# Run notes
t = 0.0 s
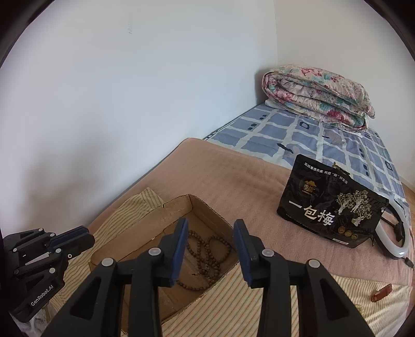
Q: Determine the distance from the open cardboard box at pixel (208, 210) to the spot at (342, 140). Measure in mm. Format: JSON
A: {"value_mm": 801}
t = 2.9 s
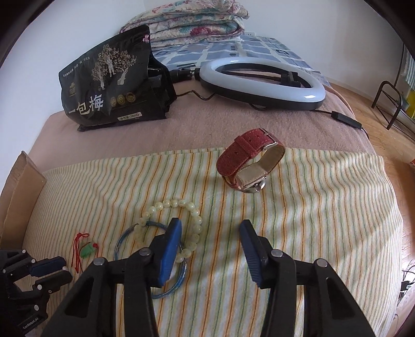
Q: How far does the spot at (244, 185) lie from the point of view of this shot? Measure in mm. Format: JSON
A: {"value_mm": 141}
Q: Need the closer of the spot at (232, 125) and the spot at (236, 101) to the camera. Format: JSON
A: {"value": "spot at (232, 125)"}
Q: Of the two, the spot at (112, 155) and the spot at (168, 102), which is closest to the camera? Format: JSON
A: {"value": "spot at (112, 155)"}
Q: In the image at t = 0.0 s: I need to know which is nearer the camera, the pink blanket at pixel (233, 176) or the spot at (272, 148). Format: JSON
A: {"value": "pink blanket at pixel (233, 176)"}
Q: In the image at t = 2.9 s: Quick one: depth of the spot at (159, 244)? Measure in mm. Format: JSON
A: {"value_mm": 84}
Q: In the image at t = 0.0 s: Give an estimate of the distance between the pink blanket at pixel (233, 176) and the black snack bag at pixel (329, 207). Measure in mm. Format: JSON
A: {"value_mm": 266}
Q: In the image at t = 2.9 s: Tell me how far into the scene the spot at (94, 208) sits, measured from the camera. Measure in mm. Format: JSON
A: {"value_mm": 148}
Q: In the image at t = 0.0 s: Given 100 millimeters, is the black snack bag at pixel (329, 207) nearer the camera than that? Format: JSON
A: {"value": false}
